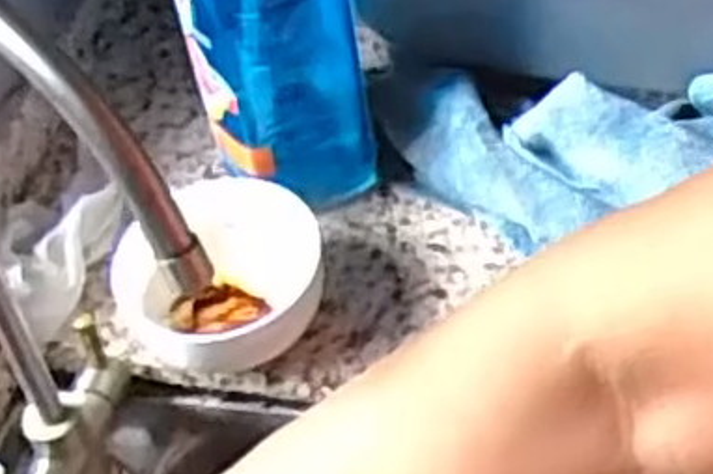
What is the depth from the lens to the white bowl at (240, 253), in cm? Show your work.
Opposite edges: (109, 276), (324, 276)
Real span across the view ≈ 11.3 cm
Span in the image = 324 - 109 = 215 px
Focal length ≈ 1190 px
Depth = focal length · real span / span in the image = 1190 · 11.3 / 215 = 62.5 cm
